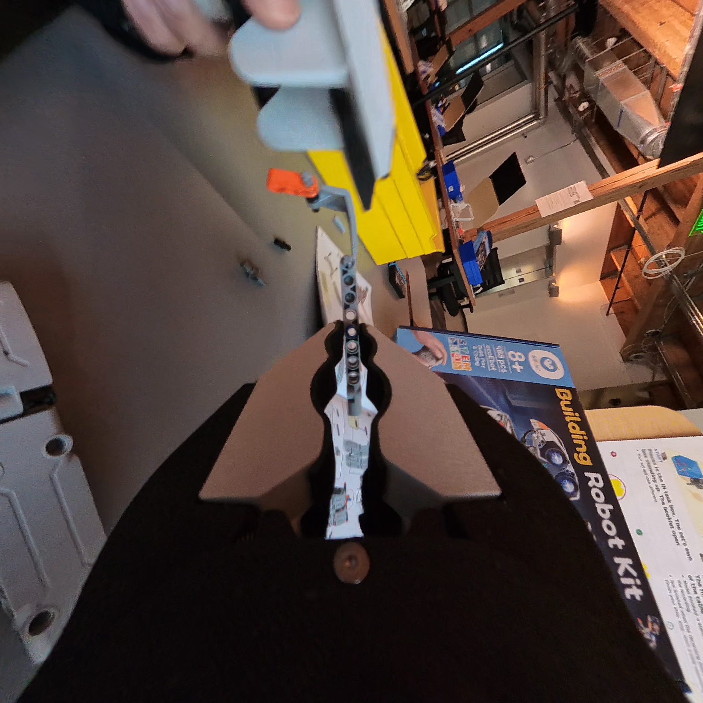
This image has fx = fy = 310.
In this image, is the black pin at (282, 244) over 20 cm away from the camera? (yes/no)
Yes.
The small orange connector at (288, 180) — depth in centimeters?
14.9 cm.
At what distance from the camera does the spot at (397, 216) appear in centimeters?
39.8 cm.
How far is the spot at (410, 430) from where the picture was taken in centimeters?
7.9 cm.
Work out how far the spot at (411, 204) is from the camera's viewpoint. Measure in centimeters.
37.9 cm.
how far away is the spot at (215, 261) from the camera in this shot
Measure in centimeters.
19.5 cm.
